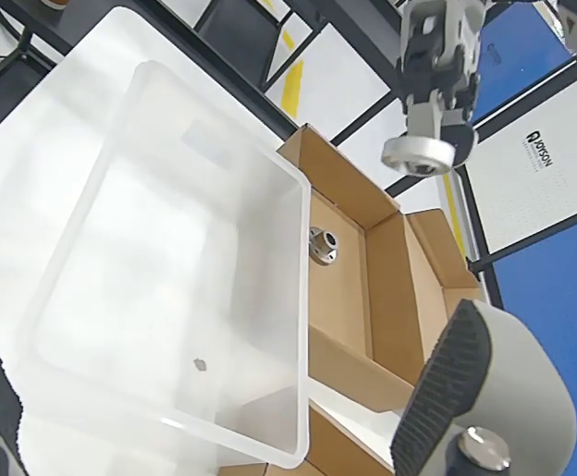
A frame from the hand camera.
Q1. Determine whether the surface at (x=227, y=263) is positioned at a distance of less than 600 mm from the camera.
A1. yep

Q2. How far from the camera would you say the surface at (x=288, y=225) is? Answer in a sentence.
A2. In camera coordinates, the surface at (x=288, y=225) has a depth of 410 mm.

Q3. Estimate the real-world distance between the surface at (x=227, y=263) and the surface at (x=356, y=344). Answer in a sentence.
A3. The real-world distance between the surface at (x=227, y=263) and the surface at (x=356, y=344) is approximately 202 mm.

Q4. Verify: the surface at (x=554, y=220) has smaller depth from the camera than the surface at (x=241, y=138).
A4. nope

Q5. If you measured straight from the surface at (x=553, y=342) to the surface at (x=519, y=202) with a ruler, what would you get? Answer in a sentence.
A5. The estimated distance from the surface at (x=519, y=202) to the surface at (x=553, y=342) is 920 mm.

Q6. Of the two, the surface at (x=356, y=344) and the surface at (x=553, y=342), which is closest to the camera? Answer in a sentence.
A6. Of the surface at (x=356, y=344) and the surface at (x=553, y=342), the lower depth value goes to the surface at (x=356, y=344).

